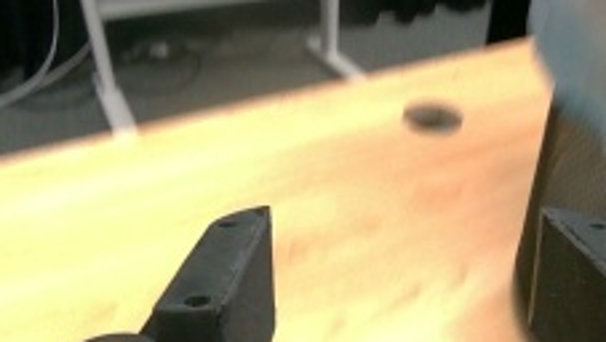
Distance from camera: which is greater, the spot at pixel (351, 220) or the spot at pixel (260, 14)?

spot at pixel (260, 14)

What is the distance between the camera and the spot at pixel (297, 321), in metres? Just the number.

0.30

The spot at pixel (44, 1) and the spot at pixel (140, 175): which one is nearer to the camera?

spot at pixel (140, 175)

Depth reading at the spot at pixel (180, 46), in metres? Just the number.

2.14

